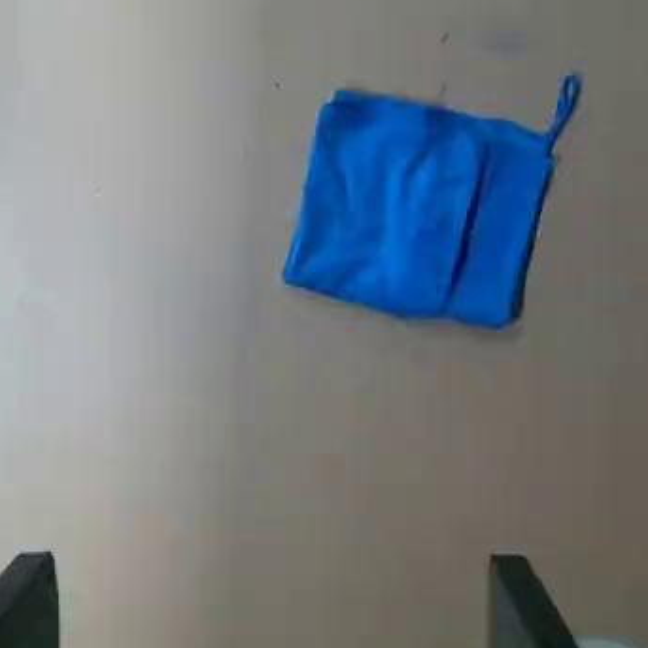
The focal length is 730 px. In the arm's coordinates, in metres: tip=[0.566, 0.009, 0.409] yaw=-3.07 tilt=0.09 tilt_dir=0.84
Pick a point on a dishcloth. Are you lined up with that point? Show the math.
Dishcloth: at (420, 206)
Where the gripper would land: (341, 285)
Error right in the picture ≈ 0.057 m
Error up in the picture ≈ 0.057 m
Picture right, in the arm's axes = (cos(yaw), sin(yaw)) = (cos(-3.07), sin(-3.07)) = (-0.997, -0.072)
Picture up, in the arm's axes = (-sin(yaw), cos(yaw)) = (0.072, -0.997)
Move = error right × picture right + error up × picture up = 0.057 × (-0.997, -0.072) + 0.057 × (0.072, -0.997) = (-0.053, -0.061) m
New position = tip + move = (0.566, 0.009) + (-0.053, -0.061) = (0.513, -0.052) m
Distance to move = √((-0.053)² + (-0.061)²) = 0.081 m
Lined up (within 0.02 m)? 0.081 ≥ 0.02, so no
